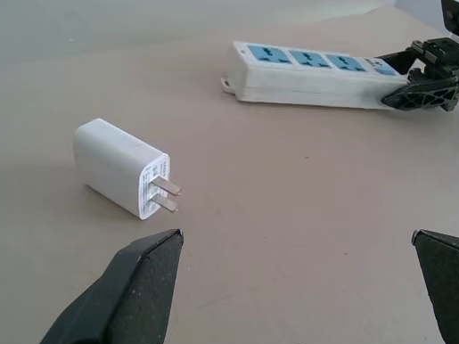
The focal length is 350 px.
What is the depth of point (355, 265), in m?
0.227
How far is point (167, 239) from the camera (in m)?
0.093
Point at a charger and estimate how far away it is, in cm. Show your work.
Pixel: (122, 181)
Edge pixels: (74, 136), (166, 195)
Size in the image = √((166 − 74)² + (195 − 136)²) = 109 px
Physical size ≈ 5.9 cm
Depth = focal length × physical size / size in the image = 350 × 5.9 / 109 = 18.9 cm
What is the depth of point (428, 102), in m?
0.361
